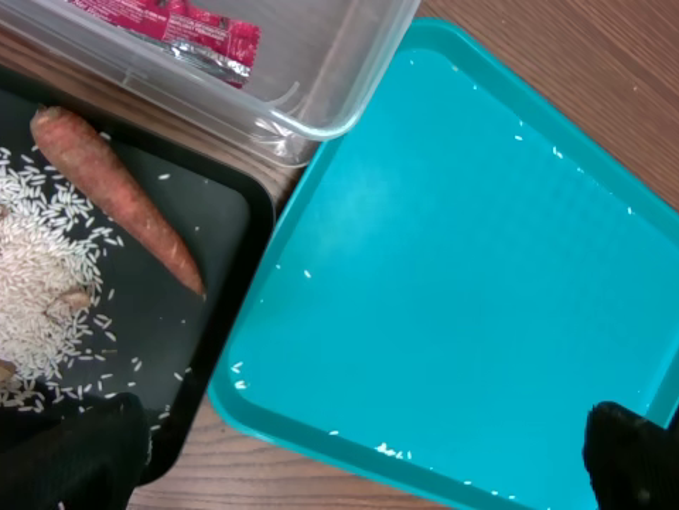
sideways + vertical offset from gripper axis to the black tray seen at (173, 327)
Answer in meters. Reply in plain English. To center the black tray seen at (173, 327) on the tool axis, the gripper moves 0.121 meters to the left and 0.092 meters down.
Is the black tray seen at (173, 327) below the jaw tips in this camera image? No.
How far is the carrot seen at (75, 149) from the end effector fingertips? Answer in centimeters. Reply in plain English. The distance separating the carrot seen at (75, 149) from the fingertips is 22.2 centimeters.
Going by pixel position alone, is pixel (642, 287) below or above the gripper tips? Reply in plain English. Pixel (642, 287) appears above the gripper tips in the image.
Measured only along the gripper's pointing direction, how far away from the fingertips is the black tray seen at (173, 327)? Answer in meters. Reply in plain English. Only counting the approach direction, the black tray seen at (173, 327) is forward of the fingertip plane by 0.164 meters.
